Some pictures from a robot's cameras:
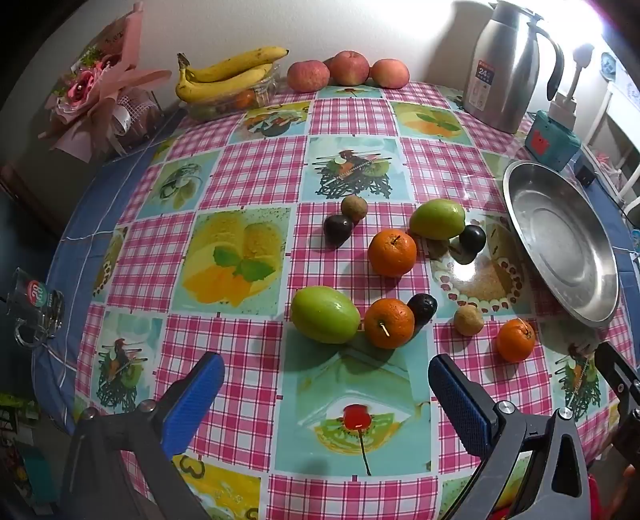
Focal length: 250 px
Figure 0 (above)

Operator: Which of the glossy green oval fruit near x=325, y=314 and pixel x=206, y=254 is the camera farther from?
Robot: pixel x=206, y=254
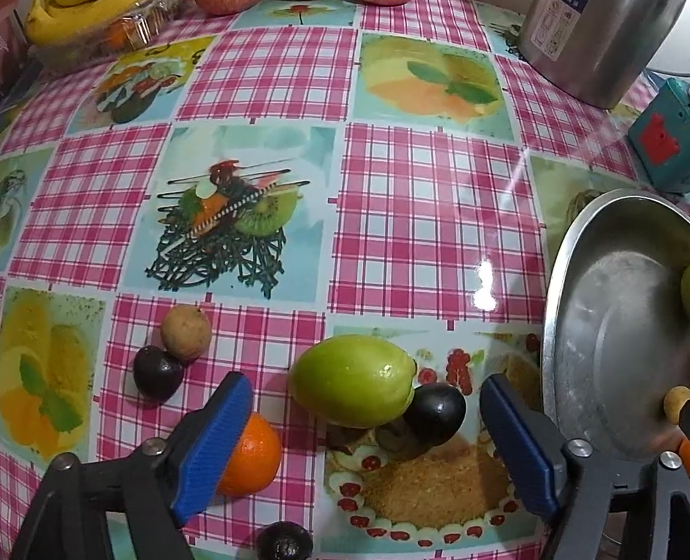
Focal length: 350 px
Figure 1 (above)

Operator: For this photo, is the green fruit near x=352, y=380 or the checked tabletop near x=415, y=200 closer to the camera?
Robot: the green fruit
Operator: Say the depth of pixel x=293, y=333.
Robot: 163 millimeters
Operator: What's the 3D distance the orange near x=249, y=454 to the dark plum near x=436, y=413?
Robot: 76 millimeters
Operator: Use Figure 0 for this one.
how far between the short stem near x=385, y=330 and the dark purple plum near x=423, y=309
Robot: 36 millimeters
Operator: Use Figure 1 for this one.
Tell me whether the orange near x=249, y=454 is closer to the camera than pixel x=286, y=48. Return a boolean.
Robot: true
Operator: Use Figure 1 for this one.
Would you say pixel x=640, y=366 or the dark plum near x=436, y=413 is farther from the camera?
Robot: pixel x=640, y=366
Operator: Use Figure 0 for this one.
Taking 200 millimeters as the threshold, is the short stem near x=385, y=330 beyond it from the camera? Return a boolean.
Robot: false
